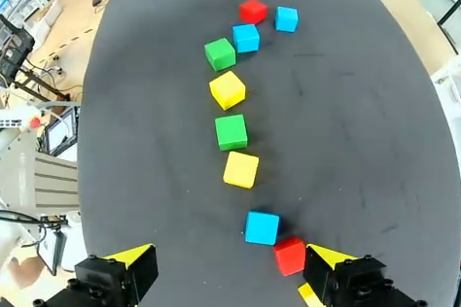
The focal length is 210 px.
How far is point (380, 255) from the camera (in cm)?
21.6
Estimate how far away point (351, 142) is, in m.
0.234
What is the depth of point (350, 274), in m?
0.063
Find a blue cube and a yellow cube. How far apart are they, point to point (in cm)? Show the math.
Blue cube: pixel (263, 225), depth ~ 19.7 cm
Yellow cube: pixel (241, 168), depth ~ 20.2 cm
Difference across the image ~ 6.0 cm
Depth difference = 20.2 - 19.7 = 0.5 cm
Distance = sqrt(difference across the image**2 + depth difference**2) = sqrt(6.0**2 + 0.5**2) = 6.0 cm
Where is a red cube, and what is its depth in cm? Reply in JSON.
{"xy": [254, 12], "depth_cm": 23.1}
